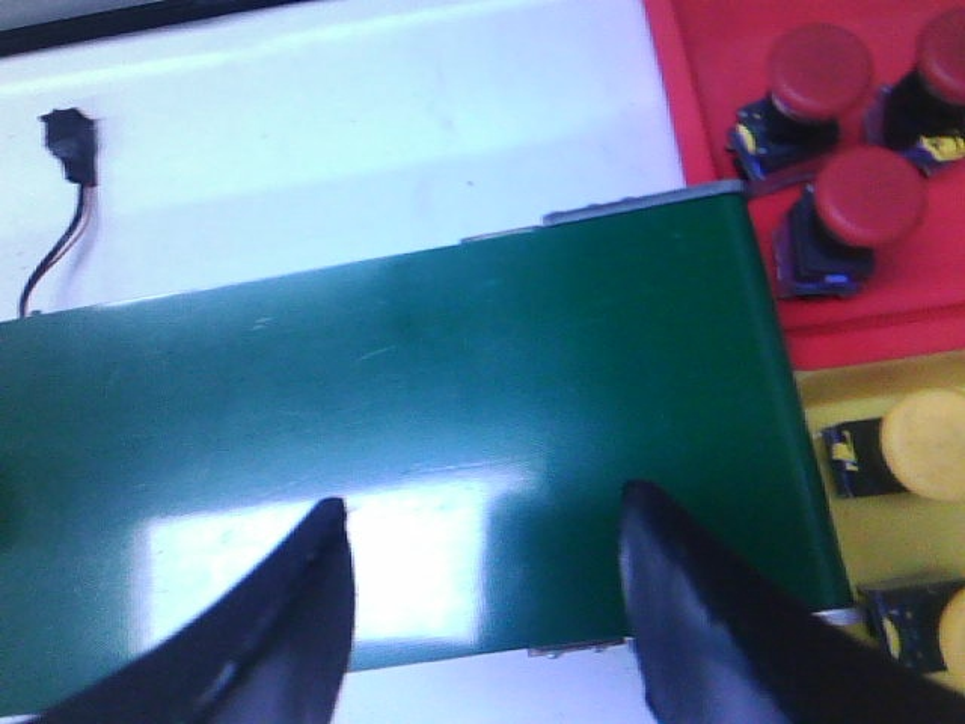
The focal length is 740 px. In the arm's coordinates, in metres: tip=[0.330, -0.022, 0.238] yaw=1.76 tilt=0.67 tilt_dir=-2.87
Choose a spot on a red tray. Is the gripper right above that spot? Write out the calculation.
Red tray: at (712, 41)
Spot straight below the gripper: (525, 568)
Offset right in the image: about 0.102 m
Offset up in the image: about 0.249 m
Image right, in the arm's axes = (cos(yaw), sin(yaw)) = (cos(1.76), sin(1.76)) = (-0.188, 0.982)
Image up, in the arm's axes = (-sin(yaw), cos(yaw)) = (-0.982, -0.188)
Move = offset right * image right + offset up * image up = 0.102 * (-0.188, 0.982) + 0.249 * (-0.982, -0.188) = (-0.264, 0.053) m
Goal = tip + move = (0.330, -0.022) + (-0.264, 0.053) = (0.066, 0.031) m
Length of the move = sqrt((-0.264)^2 + 0.053^2) = 0.269 m
Lined up (within 0.02 m)? 0.269 >= 0.02, so no
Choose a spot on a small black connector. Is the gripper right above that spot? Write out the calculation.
Small black connector: at (71, 131)
Spot straight below the gripper: (525, 568)
Offset right in the image: about -0.220 m
Offset up in the image: about 0.217 m
Image right, in the arm's axes = (cos(yaw), sin(yaw)) = (cos(1.76), sin(1.76)) = (-0.188, 0.982)
Image up, in the arm's axes = (-sin(yaw), cos(yaw)) = (-0.982, -0.188)
Move = offset right * image right + offset up * image up = -0.220 * (-0.188, 0.982) + 0.217 * (-0.982, -0.188) = (-0.172, -0.257) m
Goal = tip + move = (0.330, -0.022) + (-0.172, -0.257) = (0.158, -0.279) m
Length of the move = sqrt((-0.172)^2 + (-0.257)^2) = 0.309 m
Lined up (within 0.02 m)? 0.309 >= 0.02, so no
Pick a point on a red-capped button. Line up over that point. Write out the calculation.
Red-capped button: at (819, 64)
Spot straight below the gripper: (525, 568)
Offset right in the image: about 0.119 m
Offset up in the image: about 0.179 m
Image right, in the arm's axes = (cos(yaw), sin(yaw)) = (cos(1.76), sin(1.76)) = (-0.188, 0.982)
Image up, in the arm's axes = (-sin(yaw), cos(yaw)) = (-0.982, -0.188)
Move = offset right * image right + offset up * image up = 0.119 * (-0.188, 0.982) + 0.179 * (-0.982, -0.188) = (-0.198, 0.083) m
Goal = tip + move = (0.330, -0.022) + (-0.198, 0.083) = (0.132, 0.061) m
Length of the move = sqrt((-0.198)^2 + 0.083^2) = 0.215 m
Lined up before the move (within 0.02 m)? 0.215 >= 0.02, so no
